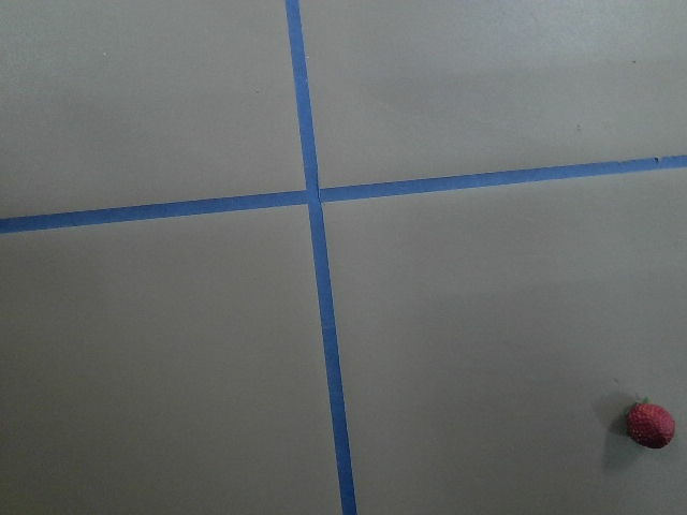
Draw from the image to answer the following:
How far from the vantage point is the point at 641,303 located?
0.370 meters

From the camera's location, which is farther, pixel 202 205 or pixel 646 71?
pixel 646 71

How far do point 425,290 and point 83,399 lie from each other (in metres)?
0.242

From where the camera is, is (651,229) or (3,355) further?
(651,229)

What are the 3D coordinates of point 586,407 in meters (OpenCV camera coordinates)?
(0.176, 0.107, 0.362)

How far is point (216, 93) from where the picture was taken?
1.148ft

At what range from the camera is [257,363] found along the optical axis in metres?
0.341

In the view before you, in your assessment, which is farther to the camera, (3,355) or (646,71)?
(646,71)

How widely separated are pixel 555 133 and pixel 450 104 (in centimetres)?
8.2

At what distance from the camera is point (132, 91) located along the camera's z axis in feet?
1.131

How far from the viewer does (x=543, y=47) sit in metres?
0.376

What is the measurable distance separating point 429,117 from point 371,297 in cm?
13.8

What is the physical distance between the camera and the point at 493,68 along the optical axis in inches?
14.59

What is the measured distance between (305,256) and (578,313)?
0.666ft

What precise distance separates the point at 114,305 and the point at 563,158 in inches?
13.23

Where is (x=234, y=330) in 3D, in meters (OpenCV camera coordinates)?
(-0.075, 0.048, 0.341)

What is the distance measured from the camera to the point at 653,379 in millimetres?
368

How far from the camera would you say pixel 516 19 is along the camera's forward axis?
0.375 m

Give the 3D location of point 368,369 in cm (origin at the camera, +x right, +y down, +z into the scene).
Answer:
(1.7, 7.6, 34.8)

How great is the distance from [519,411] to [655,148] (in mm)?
225

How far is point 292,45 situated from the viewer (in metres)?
0.357
